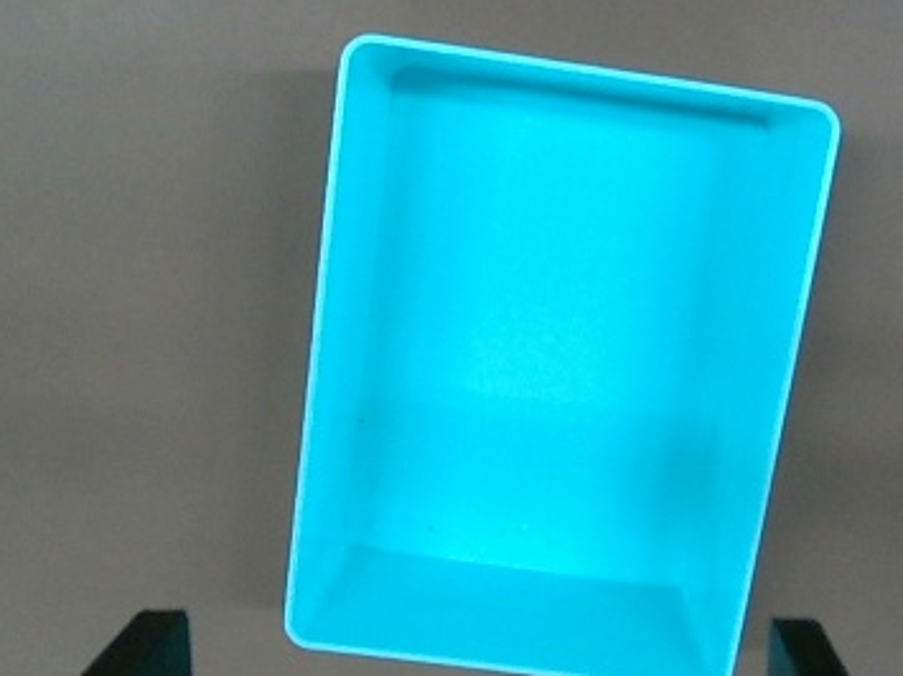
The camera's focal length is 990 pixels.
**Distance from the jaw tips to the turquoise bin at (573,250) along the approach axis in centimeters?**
41.4 centimetres.

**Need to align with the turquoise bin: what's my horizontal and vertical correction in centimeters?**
Right by 2.6 centimetres, up by 3.0 centimetres.

